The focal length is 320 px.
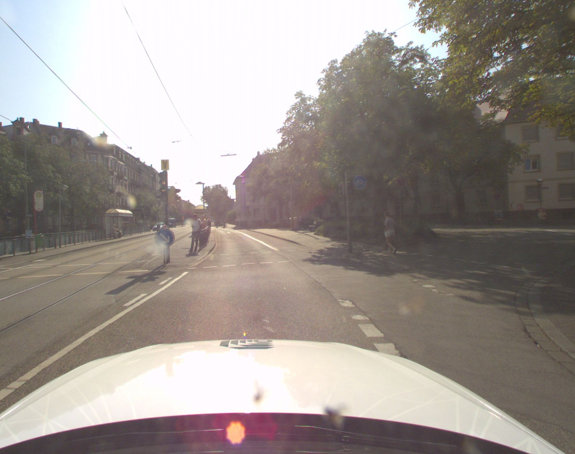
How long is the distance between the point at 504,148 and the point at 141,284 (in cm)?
3444

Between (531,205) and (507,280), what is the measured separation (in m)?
35.3

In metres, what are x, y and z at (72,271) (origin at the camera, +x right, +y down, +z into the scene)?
(-7.12, 1.47, 9.77)

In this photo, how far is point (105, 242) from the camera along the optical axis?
23.5 m

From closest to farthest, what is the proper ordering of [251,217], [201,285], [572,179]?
[201,285] < [572,179] < [251,217]

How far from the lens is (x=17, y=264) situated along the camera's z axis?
12058 millimetres

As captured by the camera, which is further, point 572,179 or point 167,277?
point 572,179

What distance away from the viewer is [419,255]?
488 inches

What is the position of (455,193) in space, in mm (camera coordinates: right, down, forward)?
(20749, -4267, 44250)

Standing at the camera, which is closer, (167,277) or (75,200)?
(167,277)

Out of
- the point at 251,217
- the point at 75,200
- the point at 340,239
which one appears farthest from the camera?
the point at 251,217

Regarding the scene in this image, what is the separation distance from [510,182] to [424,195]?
39.2 feet

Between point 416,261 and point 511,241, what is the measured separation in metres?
7.73

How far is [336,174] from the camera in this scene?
2100 centimetres

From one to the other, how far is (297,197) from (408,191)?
20768 millimetres

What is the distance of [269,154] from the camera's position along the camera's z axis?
58653 mm

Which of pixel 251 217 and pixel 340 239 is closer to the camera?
pixel 340 239

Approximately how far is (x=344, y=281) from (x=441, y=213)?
140ft

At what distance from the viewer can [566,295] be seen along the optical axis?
6389 millimetres

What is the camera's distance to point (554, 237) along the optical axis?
56.3ft

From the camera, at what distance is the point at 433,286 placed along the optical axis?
731 cm

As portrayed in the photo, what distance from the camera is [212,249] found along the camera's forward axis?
54.4 feet

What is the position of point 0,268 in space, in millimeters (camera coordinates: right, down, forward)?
(-10982, 1580, 10890)
